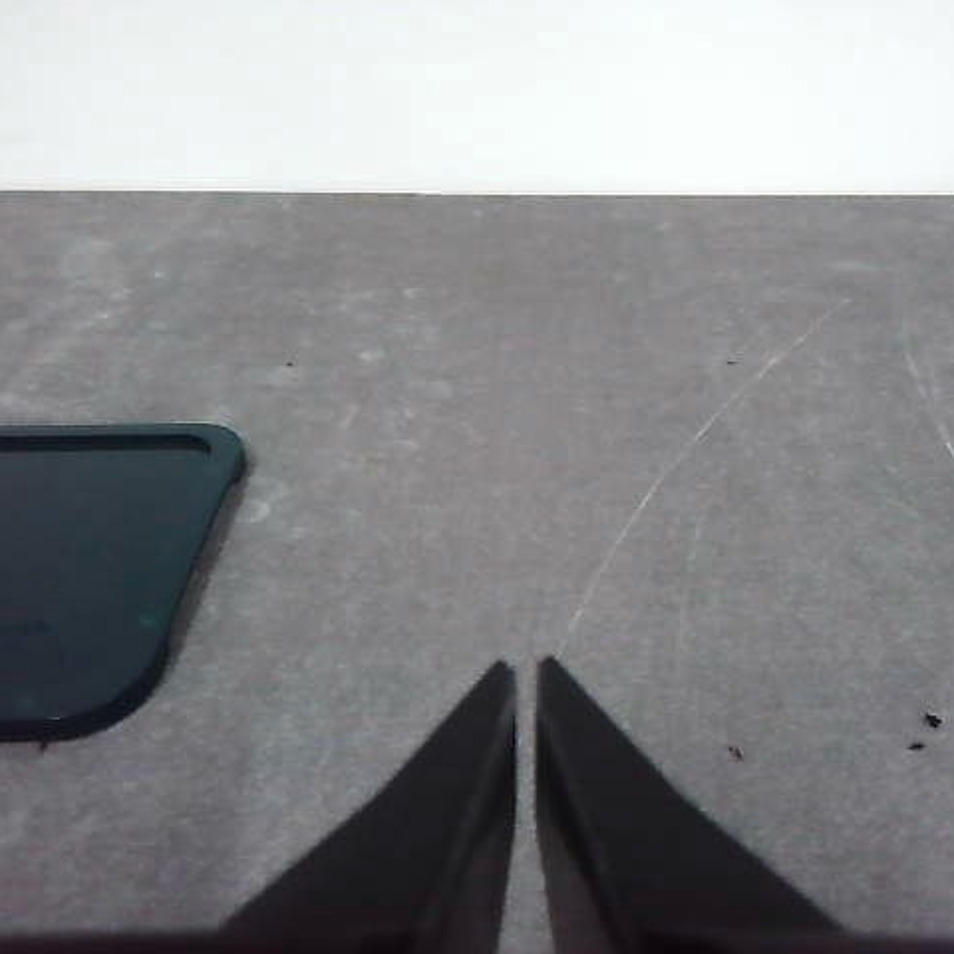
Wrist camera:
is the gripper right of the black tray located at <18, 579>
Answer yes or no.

Yes.

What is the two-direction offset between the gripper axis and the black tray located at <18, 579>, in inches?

It's 6.7 inches to the left and 2.8 inches down in the gripper's frame.

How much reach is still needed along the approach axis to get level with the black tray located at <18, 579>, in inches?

Close to 6.6 inches.

